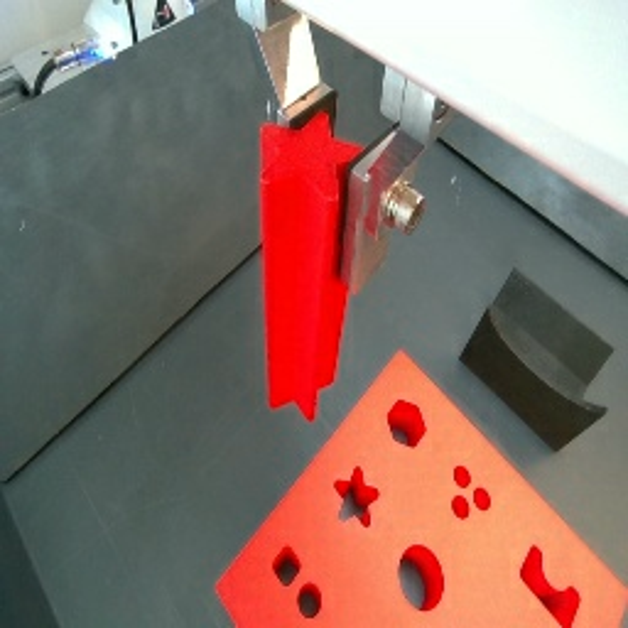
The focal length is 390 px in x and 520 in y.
the point at 20,545 distance from lens	33.1cm
the point at 356,177 or the point at 491,369 farther away	the point at 491,369
the point at 450,170 camera depth	57.1cm
the point at 391,332 depth	44.4cm
which farther the point at 283,136 vs the point at 111,293	the point at 111,293
the point at 356,177 ↔ the point at 450,170 distance	52.1cm
